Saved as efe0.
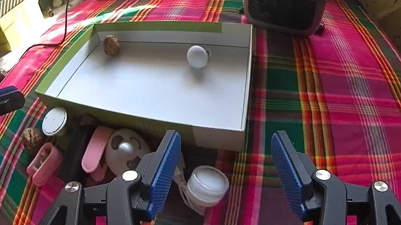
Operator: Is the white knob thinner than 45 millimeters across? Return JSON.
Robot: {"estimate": true}
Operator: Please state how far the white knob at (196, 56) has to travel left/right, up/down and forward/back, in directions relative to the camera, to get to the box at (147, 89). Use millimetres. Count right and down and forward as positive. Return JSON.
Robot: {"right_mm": -53, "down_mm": 37, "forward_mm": -10}
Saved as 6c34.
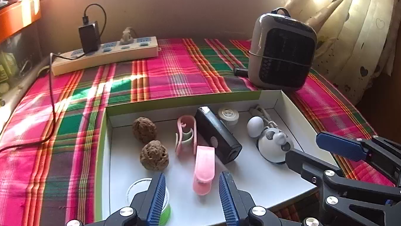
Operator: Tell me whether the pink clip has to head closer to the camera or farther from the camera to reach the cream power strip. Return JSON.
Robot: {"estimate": "farther"}
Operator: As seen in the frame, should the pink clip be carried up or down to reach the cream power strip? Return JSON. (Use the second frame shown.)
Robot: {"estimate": "up"}
